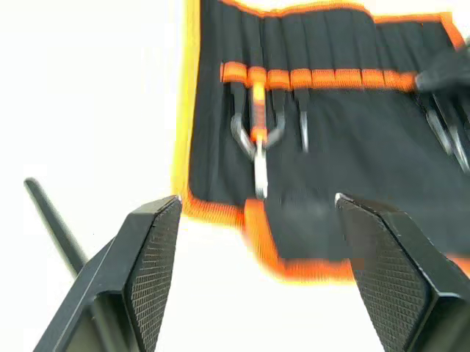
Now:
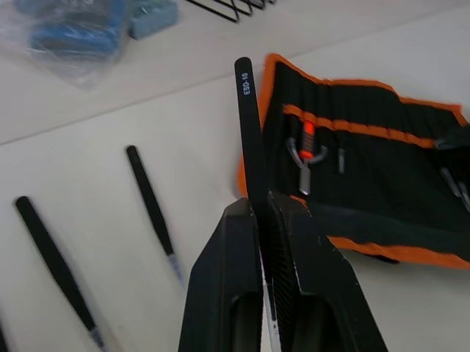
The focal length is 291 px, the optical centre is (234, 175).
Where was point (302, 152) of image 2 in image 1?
[254, 133]
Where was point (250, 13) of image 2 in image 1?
out of view
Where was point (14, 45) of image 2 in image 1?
out of view
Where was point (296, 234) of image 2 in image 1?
on the gripper
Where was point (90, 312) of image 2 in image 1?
out of view
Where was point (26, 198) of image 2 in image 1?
out of view
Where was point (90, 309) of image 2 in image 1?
out of view
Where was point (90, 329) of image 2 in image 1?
out of view
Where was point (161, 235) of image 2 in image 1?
hidden
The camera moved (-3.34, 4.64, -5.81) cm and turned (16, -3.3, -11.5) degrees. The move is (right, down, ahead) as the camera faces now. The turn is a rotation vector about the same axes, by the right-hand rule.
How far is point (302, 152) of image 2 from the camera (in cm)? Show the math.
In image 1: (254, 133)
Lens distortion: small
Without the rotation = (254, 133) rotated by (-16, 3.3, 11.5) degrees = (271, 221)
Parallax in y = 221 - 152 = 69 px
Pixels from centre = 221 - 175 = 46 px
Depth = (focal length × move down - pixels from centre × move ahead) / parallax = (291 × 4.64 - 46 × (-5.81)) / 69 = (1350.24 - (-267.26)) / 69 = 1617.5 / 69 = 23.4 cm
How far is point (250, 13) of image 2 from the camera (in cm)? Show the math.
In image 1: out of view, so can't triangulate
Depth by eye ≈ 40.2 cm
